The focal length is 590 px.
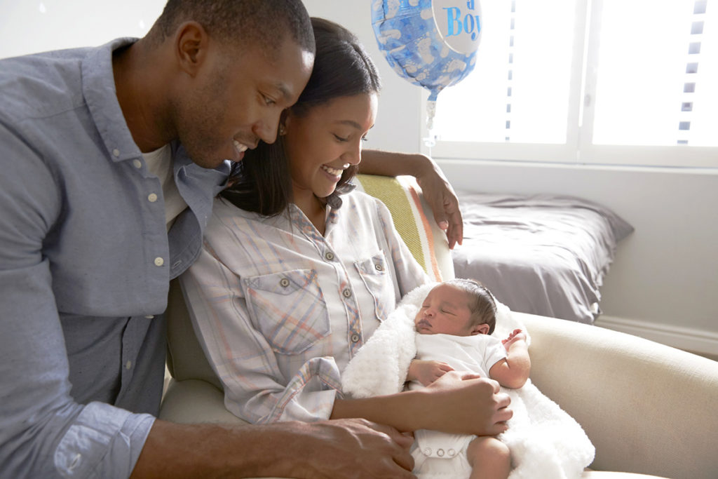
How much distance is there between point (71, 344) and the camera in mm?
1008

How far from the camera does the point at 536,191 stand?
359 cm

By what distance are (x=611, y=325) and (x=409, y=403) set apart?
2655mm

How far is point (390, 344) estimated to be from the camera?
118cm

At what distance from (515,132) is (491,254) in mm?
1527

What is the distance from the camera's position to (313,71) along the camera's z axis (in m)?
1.17

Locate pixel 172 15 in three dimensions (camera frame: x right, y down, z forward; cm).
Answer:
(-30, -36, 96)

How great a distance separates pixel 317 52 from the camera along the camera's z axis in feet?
3.84

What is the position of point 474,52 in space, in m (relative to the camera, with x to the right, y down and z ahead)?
(0.47, -0.76, 2.42)

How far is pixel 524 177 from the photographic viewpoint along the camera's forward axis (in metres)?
3.61

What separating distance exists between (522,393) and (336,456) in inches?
18.4

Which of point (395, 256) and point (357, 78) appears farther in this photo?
point (395, 256)

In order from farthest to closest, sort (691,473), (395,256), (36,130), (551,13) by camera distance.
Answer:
(551,13)
(395,256)
(691,473)
(36,130)

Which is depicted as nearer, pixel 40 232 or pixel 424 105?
pixel 40 232

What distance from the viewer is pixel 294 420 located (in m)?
1.02

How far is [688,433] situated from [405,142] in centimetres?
310

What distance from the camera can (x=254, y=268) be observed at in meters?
1.14

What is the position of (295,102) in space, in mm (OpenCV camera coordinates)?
(-120, -258, 1121)

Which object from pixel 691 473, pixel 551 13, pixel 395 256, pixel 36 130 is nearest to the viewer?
pixel 36 130

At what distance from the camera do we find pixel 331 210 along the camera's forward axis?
52.9 inches

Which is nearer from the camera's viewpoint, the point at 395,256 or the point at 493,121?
the point at 395,256

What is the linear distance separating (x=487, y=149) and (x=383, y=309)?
2668 millimetres

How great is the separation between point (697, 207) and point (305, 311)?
2739 millimetres
